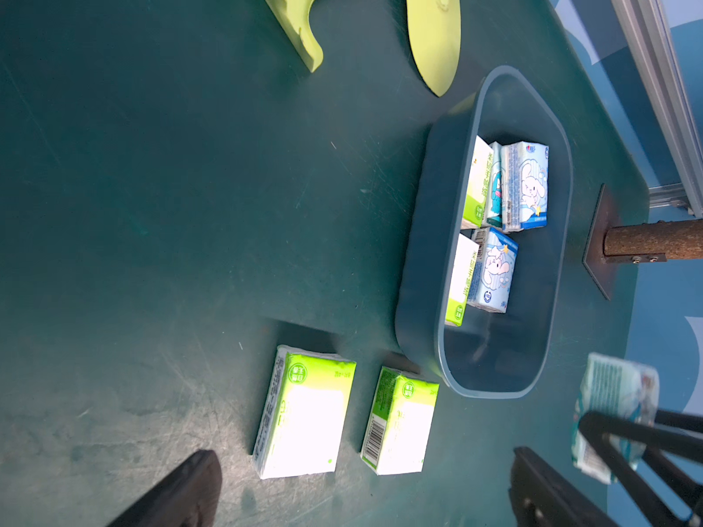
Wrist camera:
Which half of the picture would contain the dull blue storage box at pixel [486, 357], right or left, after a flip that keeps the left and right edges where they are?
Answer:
right
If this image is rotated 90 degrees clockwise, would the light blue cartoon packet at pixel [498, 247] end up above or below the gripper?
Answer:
below
